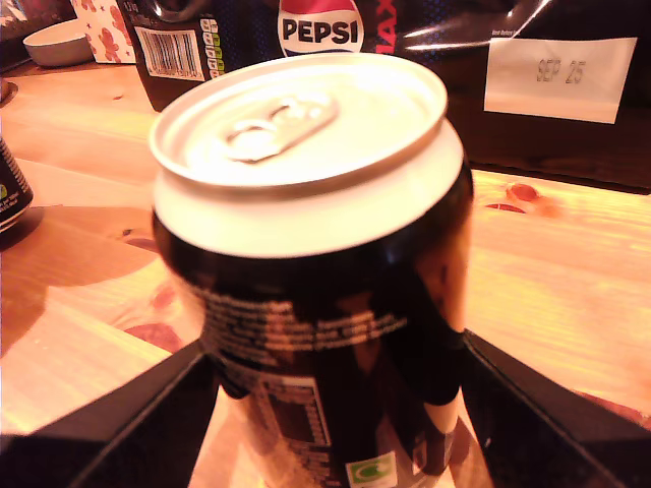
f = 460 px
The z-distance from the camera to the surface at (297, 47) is 27.7 cm.
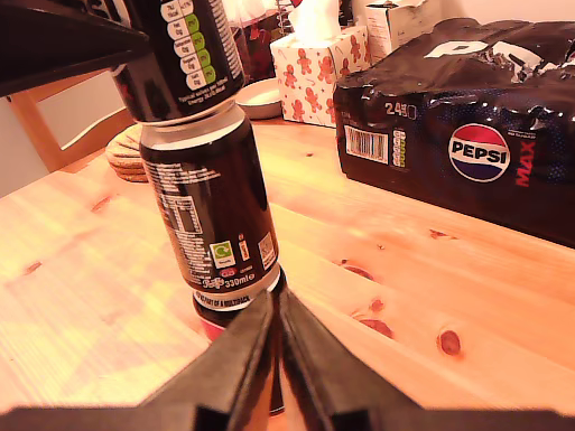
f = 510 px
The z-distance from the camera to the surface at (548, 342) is 37.6 cm.
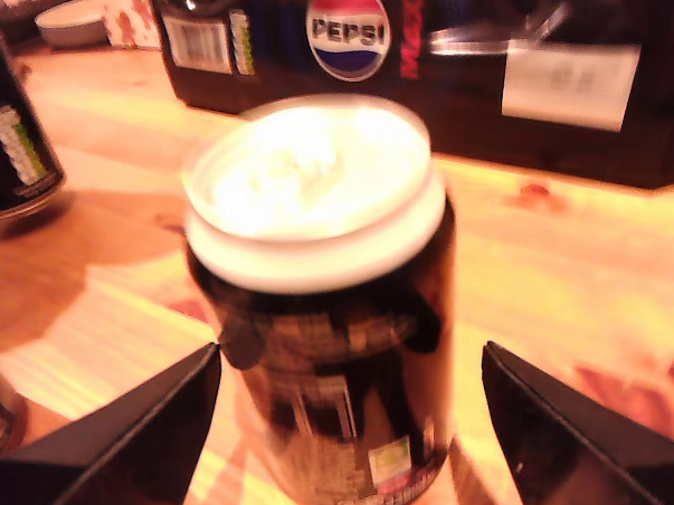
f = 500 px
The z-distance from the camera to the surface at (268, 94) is 36.5 cm.
